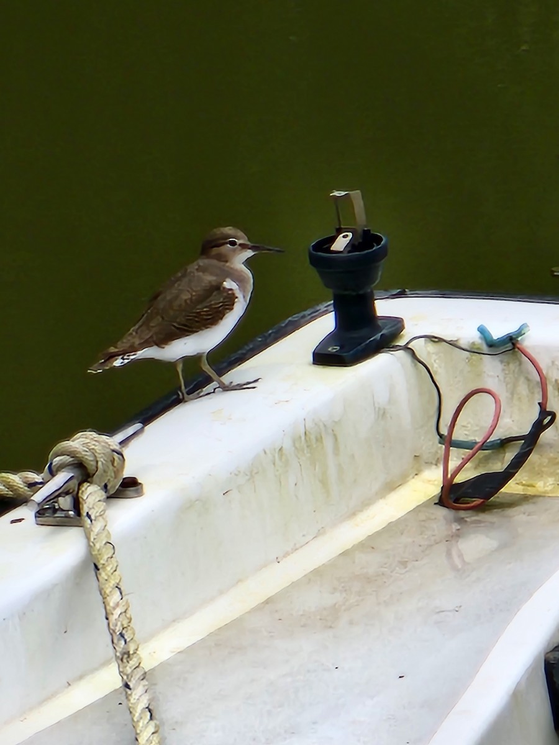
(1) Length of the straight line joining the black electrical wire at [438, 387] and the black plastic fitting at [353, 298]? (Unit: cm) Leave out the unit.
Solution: 10.8
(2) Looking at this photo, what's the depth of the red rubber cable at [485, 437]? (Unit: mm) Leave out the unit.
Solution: 1468
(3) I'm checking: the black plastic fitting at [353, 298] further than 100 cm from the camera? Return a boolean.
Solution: True
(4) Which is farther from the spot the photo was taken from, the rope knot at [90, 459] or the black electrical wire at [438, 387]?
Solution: black electrical wire
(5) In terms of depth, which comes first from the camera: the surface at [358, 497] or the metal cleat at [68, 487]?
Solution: metal cleat at [68, 487]
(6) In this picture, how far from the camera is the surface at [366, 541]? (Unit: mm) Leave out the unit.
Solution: 1399
